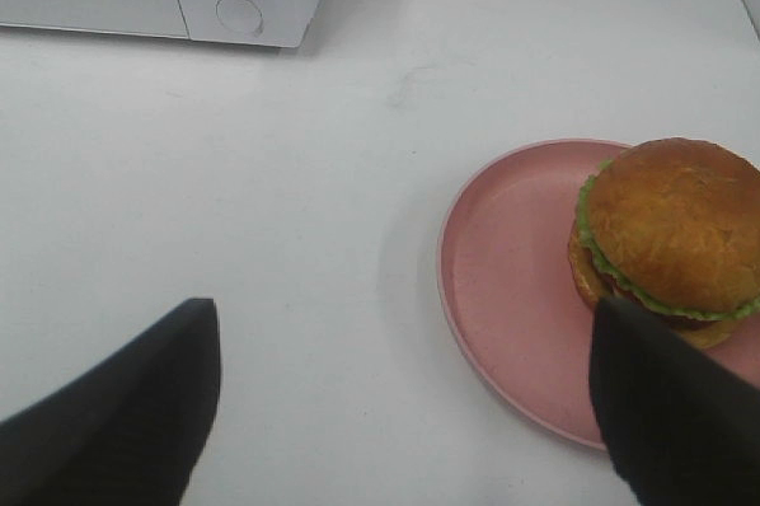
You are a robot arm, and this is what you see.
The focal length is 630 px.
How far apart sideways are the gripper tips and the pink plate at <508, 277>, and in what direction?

Maybe 68 millimetres right.

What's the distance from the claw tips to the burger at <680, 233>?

About 228 millimetres straight-line.

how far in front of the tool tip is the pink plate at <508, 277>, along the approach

Still 240 millimetres.

